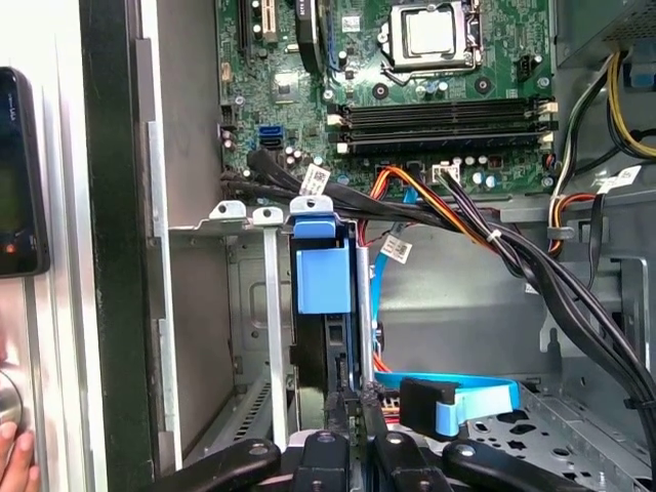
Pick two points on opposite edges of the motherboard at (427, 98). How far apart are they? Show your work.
Actual size ≈ 23.9 cm
Edges: (220, 98), (551, 98)
Size in pixels = 551 - 220 = 331 px
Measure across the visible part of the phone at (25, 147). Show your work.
Actual size ≈ 16.0 cm
Edges: (25, 77), (25, 275)
Size in pixels = 275 - 77 = 198 px
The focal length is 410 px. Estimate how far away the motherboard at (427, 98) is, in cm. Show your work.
Distance = focal length × actual size / size in pixels = 410 × 23.9 / 331 = 29.6 cm
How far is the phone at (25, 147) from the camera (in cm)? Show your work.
Distance = focal length × actual size / size in pixels = 410 × 16.0 / 198 = 33.1 cm
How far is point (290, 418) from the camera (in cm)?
17.3
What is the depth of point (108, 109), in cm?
14.8
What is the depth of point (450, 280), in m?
0.318
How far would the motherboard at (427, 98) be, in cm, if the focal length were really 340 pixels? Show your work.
Distance = focal length × actual size / size in pixels = 340 × 23.9 / 331 = 24.5 cm
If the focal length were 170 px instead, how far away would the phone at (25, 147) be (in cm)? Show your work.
Distance = focal length × actual size / size in pixels = 170 × 16.0 / 198 = 13.7 cm
